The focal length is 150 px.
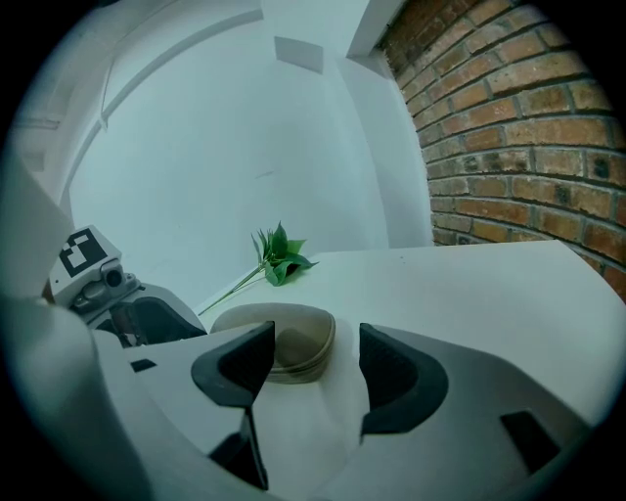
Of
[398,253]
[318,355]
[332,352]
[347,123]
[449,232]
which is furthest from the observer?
[347,123]

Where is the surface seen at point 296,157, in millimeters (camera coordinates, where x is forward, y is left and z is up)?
(524, 69, 362)

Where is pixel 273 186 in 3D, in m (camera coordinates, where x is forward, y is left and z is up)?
(0.548, 0.162, 0.248)

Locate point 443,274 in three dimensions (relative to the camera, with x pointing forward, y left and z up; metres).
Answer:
(0.178, -0.193, -0.038)

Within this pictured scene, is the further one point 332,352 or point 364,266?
point 364,266

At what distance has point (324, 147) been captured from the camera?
20.51 inches

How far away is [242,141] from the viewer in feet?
1.58

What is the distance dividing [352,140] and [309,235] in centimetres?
41.0

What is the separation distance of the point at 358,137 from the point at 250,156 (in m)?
0.41

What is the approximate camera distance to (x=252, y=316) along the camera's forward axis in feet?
0.47

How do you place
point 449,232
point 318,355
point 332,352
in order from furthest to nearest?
point 449,232 → point 332,352 → point 318,355

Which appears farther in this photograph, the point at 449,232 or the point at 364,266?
the point at 449,232

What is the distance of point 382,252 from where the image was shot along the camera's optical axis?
0.995 feet

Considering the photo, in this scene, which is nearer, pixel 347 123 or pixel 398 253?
pixel 398 253

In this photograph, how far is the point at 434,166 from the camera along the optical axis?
367 mm

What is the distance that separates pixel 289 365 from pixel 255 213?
569 millimetres

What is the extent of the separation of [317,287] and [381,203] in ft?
1.25

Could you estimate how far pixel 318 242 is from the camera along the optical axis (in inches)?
24.77

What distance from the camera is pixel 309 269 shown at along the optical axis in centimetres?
34.1

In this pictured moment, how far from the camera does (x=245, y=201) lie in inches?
21.72

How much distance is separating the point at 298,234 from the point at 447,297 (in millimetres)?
537

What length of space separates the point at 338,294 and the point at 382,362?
0.16 m

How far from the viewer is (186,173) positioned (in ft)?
1.58
